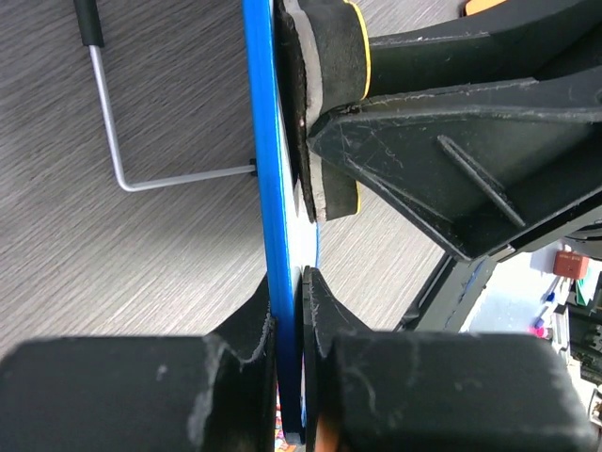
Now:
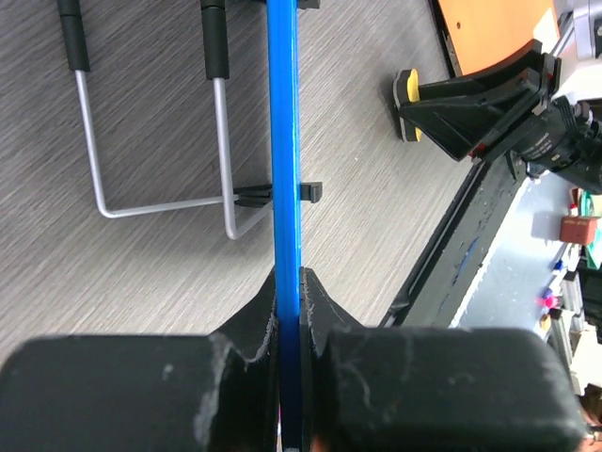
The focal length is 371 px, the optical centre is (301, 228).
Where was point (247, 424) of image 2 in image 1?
on the gripper
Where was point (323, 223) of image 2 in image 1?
[355, 226]
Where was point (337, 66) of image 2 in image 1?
hidden
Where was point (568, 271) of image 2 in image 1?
[559, 304]
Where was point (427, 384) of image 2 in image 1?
on the gripper
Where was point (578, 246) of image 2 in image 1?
[569, 280]
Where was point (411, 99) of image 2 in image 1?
hidden
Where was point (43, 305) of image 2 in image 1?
[114, 268]
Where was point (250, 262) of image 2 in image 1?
hidden
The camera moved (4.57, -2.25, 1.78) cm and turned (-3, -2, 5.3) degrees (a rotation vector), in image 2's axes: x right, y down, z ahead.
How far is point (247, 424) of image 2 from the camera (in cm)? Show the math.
In image 1: it moves with the camera, so can't triangulate
Depth ≈ 5.5 cm
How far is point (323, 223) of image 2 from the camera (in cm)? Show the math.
In image 1: (355, 226)
Lens distortion: small
Corrected for the turn = (355, 226) rotated by (3, 2, -5.3) degrees = (367, 201)
Shift in x = 367 − 323 = 44 px
Pixels from centre = 367 − 301 = 66 px
Depth = (focal length × move right − pixels from centre × move ahead) ÷ shift = (371 × 4.57 − 66 × 1.78) ÷ 44 = (1695.47 − 117.48) ÷ 44 = 1577.99 ÷ 44 = 35.9 cm
